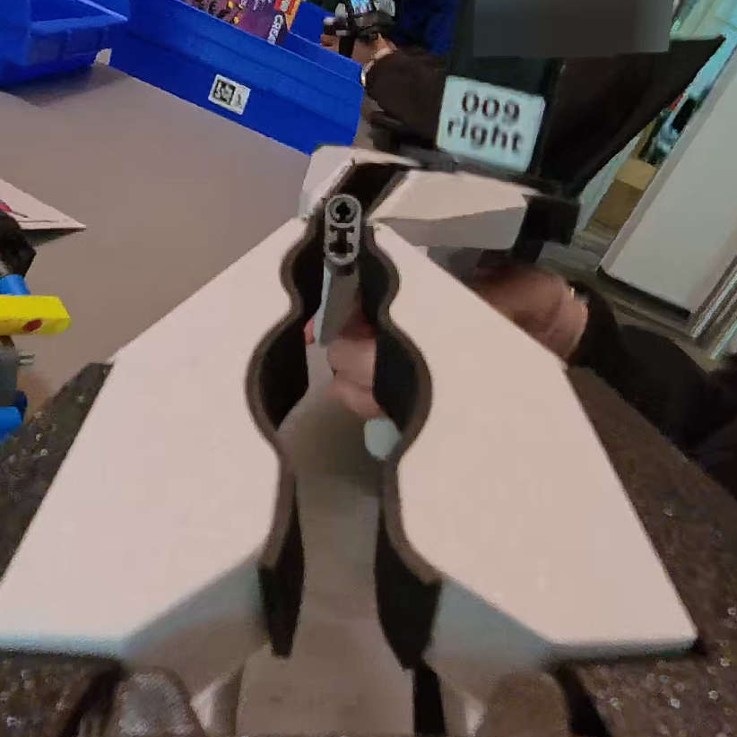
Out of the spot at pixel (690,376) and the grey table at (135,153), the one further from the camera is the grey table at (135,153).
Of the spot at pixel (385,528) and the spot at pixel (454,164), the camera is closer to the spot at pixel (385,528).
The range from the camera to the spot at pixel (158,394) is 91 mm.
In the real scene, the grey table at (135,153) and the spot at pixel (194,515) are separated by 484 mm, point to point.
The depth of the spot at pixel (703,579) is 73 mm.
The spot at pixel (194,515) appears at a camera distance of 76 mm.
